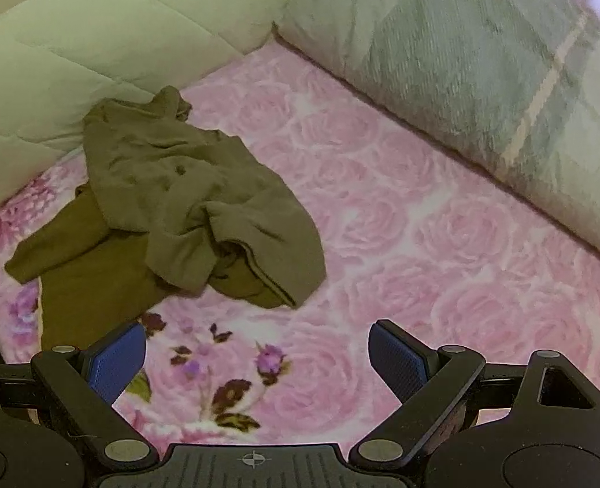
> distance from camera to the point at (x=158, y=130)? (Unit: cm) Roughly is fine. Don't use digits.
sixty-six centimetres
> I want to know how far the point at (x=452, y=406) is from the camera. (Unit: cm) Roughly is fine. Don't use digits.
seven centimetres
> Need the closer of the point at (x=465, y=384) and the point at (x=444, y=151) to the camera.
the point at (x=465, y=384)
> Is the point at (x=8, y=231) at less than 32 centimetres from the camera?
no
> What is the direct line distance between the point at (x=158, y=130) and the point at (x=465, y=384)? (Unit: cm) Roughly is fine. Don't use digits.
sixty-eight centimetres
